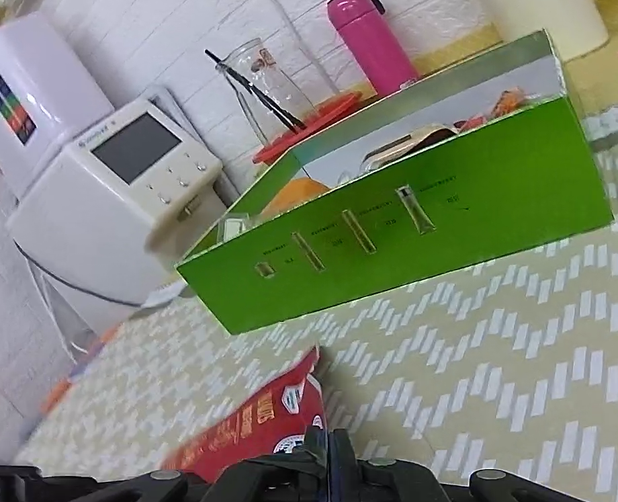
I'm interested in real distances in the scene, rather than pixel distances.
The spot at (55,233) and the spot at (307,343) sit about 806 millimeters from each other.
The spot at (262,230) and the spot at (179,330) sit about 213 millimeters from each other.
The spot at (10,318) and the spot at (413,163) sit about 1108 millimeters from each other.
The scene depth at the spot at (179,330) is 467 millimeters.
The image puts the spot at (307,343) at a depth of 294 millimeters.
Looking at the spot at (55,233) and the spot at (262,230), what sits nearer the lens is the spot at (262,230).
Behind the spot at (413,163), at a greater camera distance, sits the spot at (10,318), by 790 millimeters.
